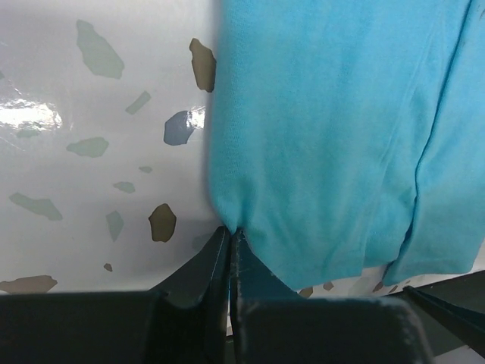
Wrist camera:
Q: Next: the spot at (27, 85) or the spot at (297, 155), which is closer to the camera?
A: Going with the spot at (27, 85).
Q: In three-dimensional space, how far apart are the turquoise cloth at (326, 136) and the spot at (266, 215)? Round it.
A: It's about 5 cm.
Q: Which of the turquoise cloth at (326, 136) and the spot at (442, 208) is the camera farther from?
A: I'd go with the spot at (442, 208).
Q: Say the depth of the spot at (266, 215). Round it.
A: Depth: 15 cm.
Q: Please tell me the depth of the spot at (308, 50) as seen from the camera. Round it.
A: Depth: 12 cm.
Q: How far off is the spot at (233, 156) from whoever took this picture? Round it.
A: I'd estimate 13 cm.
